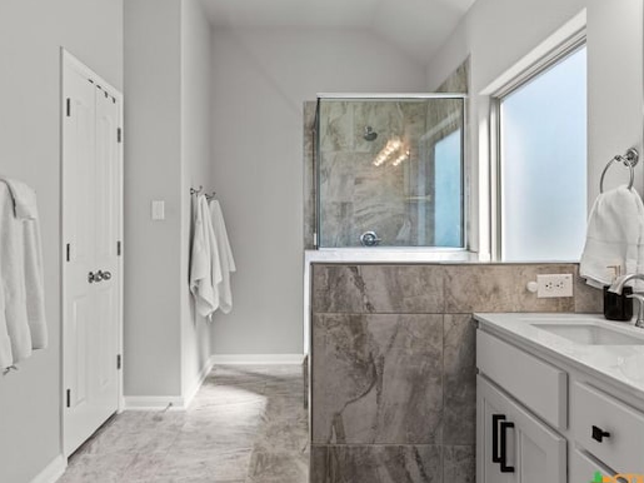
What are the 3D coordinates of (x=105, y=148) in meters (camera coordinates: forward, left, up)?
(3.01, 1.27, 0.55)

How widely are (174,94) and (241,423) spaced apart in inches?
82.1

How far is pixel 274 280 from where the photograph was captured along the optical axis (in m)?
4.52

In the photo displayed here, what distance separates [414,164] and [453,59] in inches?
36.1

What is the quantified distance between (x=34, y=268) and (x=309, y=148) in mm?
2853

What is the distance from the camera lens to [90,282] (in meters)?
2.79

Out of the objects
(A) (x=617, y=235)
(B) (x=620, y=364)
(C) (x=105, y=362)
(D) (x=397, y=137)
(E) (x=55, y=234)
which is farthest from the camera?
(D) (x=397, y=137)

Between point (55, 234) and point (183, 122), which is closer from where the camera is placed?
point (55, 234)

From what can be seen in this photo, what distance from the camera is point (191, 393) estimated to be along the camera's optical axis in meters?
3.52

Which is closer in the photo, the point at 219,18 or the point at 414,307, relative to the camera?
the point at 414,307

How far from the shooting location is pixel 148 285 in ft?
10.8

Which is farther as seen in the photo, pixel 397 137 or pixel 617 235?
pixel 397 137

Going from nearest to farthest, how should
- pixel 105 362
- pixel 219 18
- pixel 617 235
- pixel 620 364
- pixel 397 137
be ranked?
pixel 620 364, pixel 617 235, pixel 105 362, pixel 397 137, pixel 219 18

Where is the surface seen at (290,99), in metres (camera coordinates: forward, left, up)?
(4.50, 0.27, 1.23)

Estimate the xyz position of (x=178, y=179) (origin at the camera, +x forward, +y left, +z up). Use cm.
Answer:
(329, 92, 40)

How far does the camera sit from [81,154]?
268cm

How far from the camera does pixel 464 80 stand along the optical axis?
3.63 meters

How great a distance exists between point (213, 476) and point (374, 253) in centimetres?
176

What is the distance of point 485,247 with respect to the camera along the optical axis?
338 centimetres

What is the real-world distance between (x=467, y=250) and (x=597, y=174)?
4.62ft

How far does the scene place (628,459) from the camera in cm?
105

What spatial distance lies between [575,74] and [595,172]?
0.58 metres

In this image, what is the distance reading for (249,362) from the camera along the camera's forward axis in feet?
14.8
